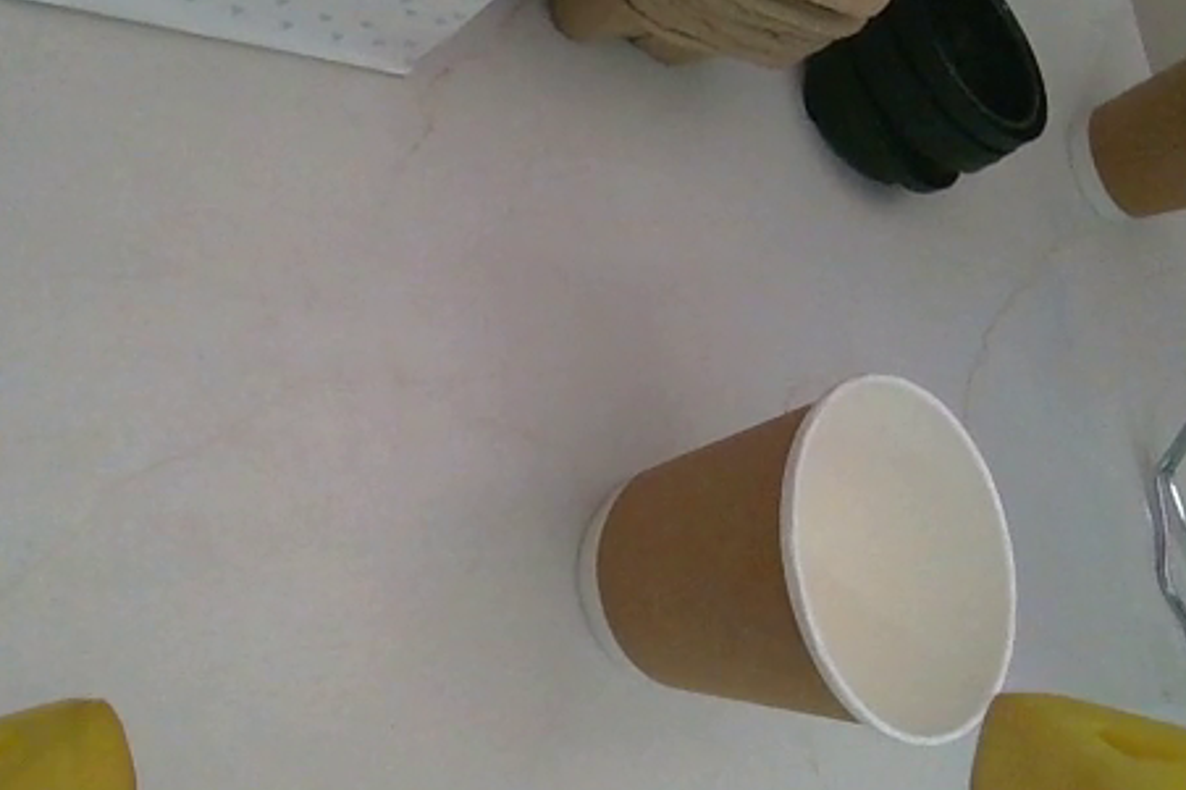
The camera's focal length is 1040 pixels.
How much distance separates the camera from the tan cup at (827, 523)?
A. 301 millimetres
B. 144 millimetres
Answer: A
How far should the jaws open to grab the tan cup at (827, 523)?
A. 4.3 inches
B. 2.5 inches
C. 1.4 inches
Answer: A
